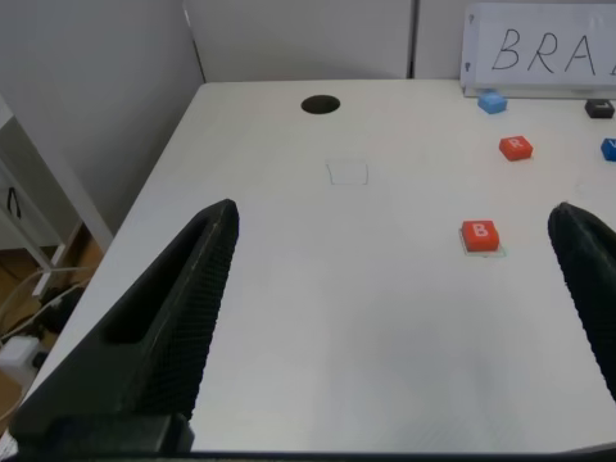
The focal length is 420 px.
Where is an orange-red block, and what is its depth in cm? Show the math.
Position in the image: (481, 238)
Edges: (462, 236), (498, 236)
Apparent size = 498 - 462 = 36 px
Real size ≈ 3.4 cm
Distance = focal length * real size / apparent size = 420 * 3.4 / 36 = 39.7 cm
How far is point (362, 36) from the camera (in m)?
0.645
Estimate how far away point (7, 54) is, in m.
0.392
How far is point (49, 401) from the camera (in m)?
0.067
